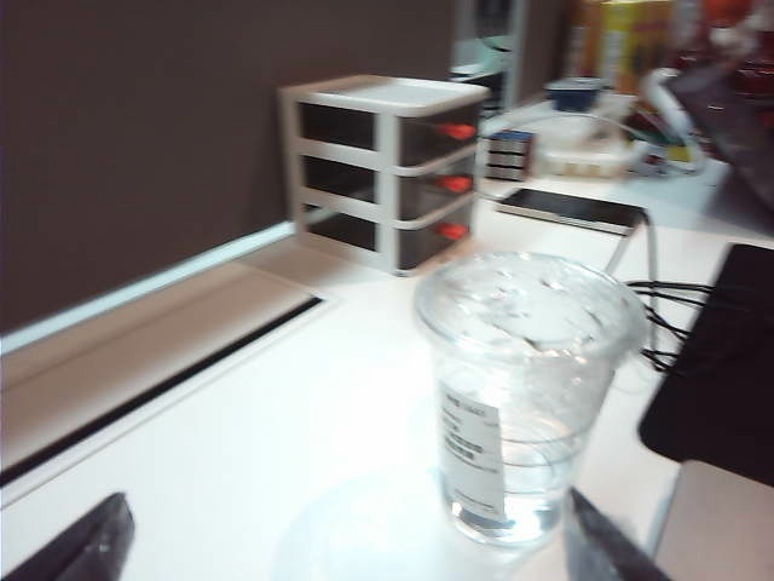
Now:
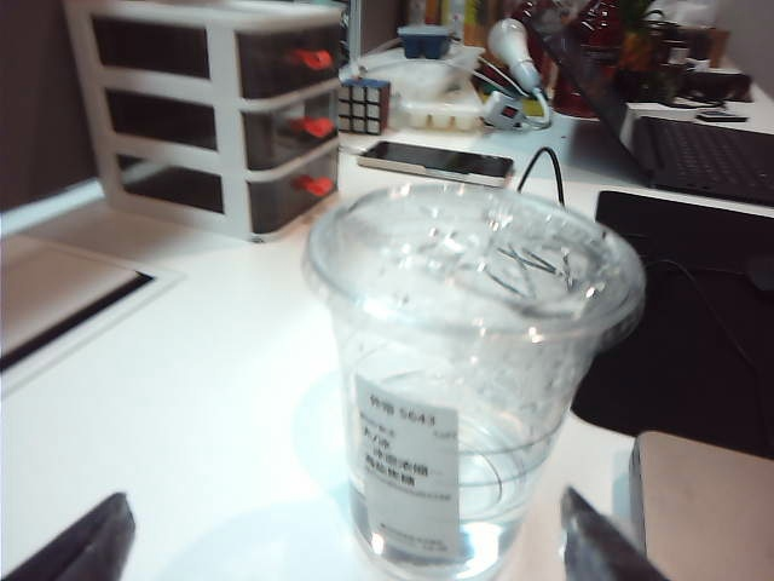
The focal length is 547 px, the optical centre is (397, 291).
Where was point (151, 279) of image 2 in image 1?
[320, 301]
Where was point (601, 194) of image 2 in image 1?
[729, 246]
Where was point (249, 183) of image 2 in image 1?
[398, 230]
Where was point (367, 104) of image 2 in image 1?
[511, 155]
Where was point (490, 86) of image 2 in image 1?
[635, 136]
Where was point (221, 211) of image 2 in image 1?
[376, 250]
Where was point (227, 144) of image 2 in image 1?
[385, 200]
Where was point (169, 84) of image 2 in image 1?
[346, 153]
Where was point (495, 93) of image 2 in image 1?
[639, 143]
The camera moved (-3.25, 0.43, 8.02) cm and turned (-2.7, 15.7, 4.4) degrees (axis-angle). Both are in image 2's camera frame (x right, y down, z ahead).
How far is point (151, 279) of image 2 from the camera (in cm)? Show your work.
In image 1: (320, 301)
Lens distortion: small
Without the rotation = (320, 301) rotated by (2.7, -15.7, -4.4) degrees = (157, 287)
Parallax in y = 287 - 279 = 8 px, too small to triangulate
Depth ≈ 36.7 cm
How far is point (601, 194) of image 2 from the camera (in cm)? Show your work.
In image 1: (729, 246)
Lens distortion: small
Without the rotation = (729, 246) rotated by (2.7, -15.7, -4.4) degrees = (546, 209)
Parallax in x = 546 - 601 = -55 px
Pixels from centre = 546 - 397 = 149 px
Depth = (focal length · move right - pixels from centre · move ahead) / parallax = (547 · (-3.25) - 149 · 8.02) / (-55) = (-1777.75 - 1194.98) / (-55) = -2972.73 / (-55) = 54.0 cm
